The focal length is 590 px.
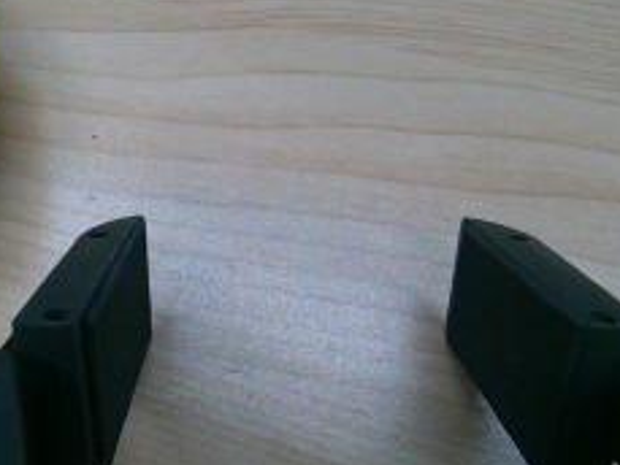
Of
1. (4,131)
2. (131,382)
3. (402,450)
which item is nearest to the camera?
(131,382)

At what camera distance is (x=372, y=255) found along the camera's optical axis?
11.9 cm

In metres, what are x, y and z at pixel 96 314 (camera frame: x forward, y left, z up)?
(0.065, 0.024, -0.009)

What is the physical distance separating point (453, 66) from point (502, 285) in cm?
8.0

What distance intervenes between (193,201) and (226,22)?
0.05 meters

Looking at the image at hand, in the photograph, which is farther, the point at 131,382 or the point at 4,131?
the point at 4,131

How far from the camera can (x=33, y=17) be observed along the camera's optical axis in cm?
14.4

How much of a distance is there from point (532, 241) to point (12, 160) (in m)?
0.10

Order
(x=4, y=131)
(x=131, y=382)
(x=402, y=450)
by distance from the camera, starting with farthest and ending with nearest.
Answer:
(x=4, y=131)
(x=402, y=450)
(x=131, y=382)

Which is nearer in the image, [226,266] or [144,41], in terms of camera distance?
[226,266]

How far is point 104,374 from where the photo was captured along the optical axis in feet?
0.22

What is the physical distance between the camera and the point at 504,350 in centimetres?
8.2

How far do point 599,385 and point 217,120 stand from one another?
0.09 meters

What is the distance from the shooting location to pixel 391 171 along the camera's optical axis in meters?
0.13

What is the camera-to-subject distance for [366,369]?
4.21 inches

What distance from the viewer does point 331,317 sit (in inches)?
4.38

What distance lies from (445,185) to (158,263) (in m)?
0.06

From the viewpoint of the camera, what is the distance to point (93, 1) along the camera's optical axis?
14.8cm

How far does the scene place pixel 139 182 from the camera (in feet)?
0.40

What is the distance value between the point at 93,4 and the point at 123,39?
0.052ft

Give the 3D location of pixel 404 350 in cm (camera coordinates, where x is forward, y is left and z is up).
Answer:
(10.9, -1.7, -2.2)

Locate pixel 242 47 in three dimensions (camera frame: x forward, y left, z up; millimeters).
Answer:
(144, 17, 46)

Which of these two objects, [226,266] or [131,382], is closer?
[131,382]
